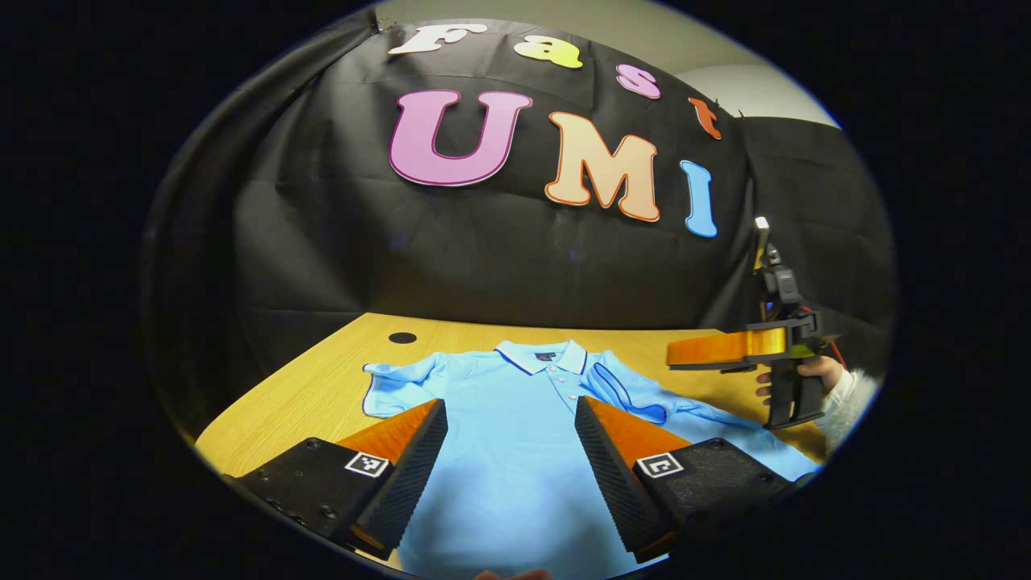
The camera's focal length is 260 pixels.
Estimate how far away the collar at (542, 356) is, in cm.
44.4
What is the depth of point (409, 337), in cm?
44.7
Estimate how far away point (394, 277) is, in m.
0.535
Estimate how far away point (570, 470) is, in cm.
16.7
